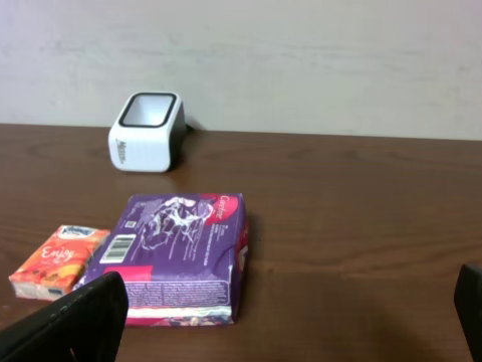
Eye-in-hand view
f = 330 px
[request] How far is the barcode at (114, 254) laterally from where the fingertips are? In inches, please. Leave out the unit. Use signs: + is left.
[reply] 5.4
[request] How far is the packet at (43, 280) laterally from where the fingertips are? In inches, please. Leave out the unit. Use signs: + is left.
[reply] 8.0
[request] How far ahead, along the approach direction, is the packet at (43, 280) from the gripper fingers? In inches, please. Leave out the unit.
[reply] 5.4
